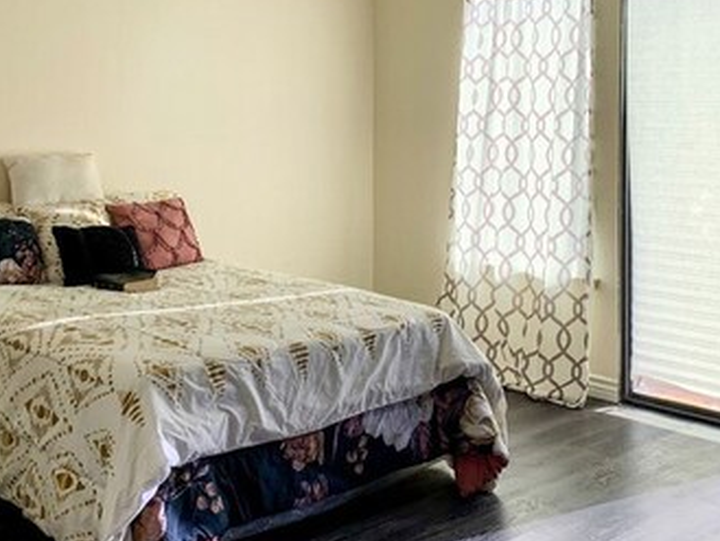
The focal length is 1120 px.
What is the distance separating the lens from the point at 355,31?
20.0ft

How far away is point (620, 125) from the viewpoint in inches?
196

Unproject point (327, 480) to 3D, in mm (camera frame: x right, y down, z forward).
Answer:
(-105, 681, 3662)

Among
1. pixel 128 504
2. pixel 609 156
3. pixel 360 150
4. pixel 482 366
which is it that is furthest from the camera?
pixel 360 150

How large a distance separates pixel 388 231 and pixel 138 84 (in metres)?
1.70

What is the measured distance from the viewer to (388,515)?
379cm

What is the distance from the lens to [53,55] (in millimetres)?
4913

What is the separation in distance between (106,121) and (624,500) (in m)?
2.82

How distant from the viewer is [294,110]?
584 cm

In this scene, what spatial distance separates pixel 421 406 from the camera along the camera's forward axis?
3.97 metres

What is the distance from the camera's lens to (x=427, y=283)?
19.8ft

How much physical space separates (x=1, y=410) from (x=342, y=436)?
3.65ft

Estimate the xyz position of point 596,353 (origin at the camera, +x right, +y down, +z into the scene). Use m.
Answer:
(1.11, 0.39, 5.20)

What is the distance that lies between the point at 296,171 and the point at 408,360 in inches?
90.2

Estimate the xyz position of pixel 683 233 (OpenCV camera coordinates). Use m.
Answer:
(1.41, -0.16, 4.81)

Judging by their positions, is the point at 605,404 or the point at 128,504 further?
the point at 605,404

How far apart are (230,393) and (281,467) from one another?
341 mm

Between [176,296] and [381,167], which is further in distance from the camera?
[381,167]

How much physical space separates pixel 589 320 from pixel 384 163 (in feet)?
5.41

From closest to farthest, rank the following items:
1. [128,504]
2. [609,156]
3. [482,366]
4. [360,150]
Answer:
1. [128,504]
2. [482,366]
3. [609,156]
4. [360,150]

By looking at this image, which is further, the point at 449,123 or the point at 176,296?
the point at 449,123

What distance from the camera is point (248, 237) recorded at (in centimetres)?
571

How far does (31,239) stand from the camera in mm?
4527
